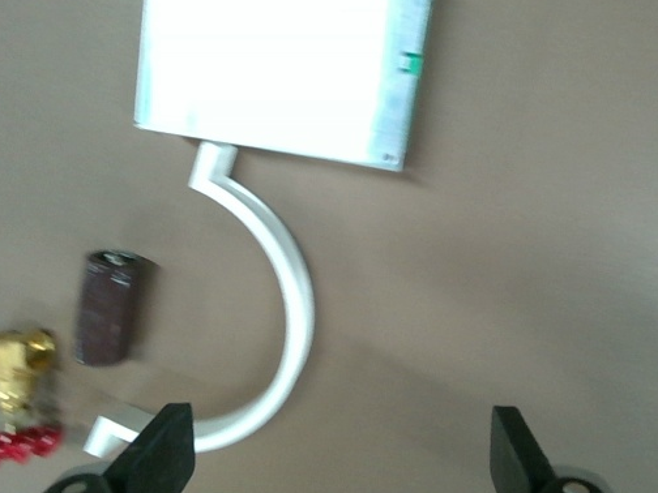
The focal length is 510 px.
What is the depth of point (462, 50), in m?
0.259
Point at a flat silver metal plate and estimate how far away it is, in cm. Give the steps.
Location: (265, 48)
Edge pixels: (143, 20), (421, 59)
Size in the image = sqrt((421 - 143)^2 + (59 - 20)^2) = 281 px
True size ≈ 13.1 cm
Distance from the camera = focal length * true size / size in the image = 510 * 13.1 / 281 = 23.8 cm
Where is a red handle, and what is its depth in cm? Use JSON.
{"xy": [12, 446], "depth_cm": 28.3}
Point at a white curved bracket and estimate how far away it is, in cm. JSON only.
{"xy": [299, 303], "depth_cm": 26.7}
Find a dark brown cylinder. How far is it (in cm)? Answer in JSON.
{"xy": [111, 304], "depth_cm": 27.8}
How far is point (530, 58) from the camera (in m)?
0.257
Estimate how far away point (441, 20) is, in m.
0.258
